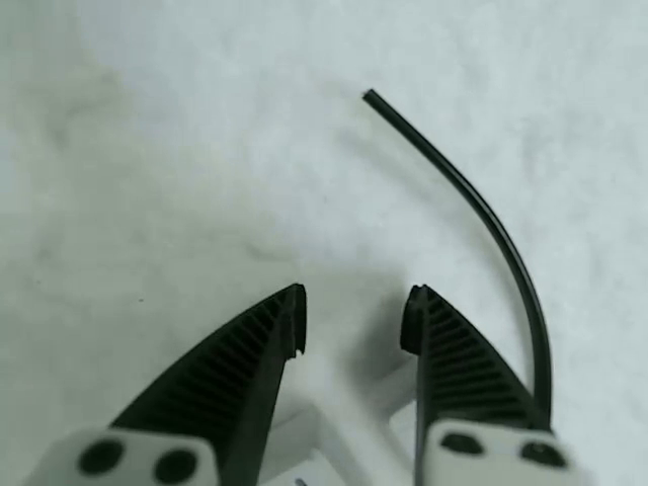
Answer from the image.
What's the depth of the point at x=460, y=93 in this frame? 129 mm
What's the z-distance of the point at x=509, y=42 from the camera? 127 mm
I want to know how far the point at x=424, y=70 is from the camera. 129 mm
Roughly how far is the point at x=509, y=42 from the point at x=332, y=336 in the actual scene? 98 mm
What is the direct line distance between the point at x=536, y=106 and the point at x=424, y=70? 33 mm
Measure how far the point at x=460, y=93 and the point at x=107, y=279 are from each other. 117 mm
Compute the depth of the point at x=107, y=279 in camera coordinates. 139 mm
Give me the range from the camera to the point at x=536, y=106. 128 mm
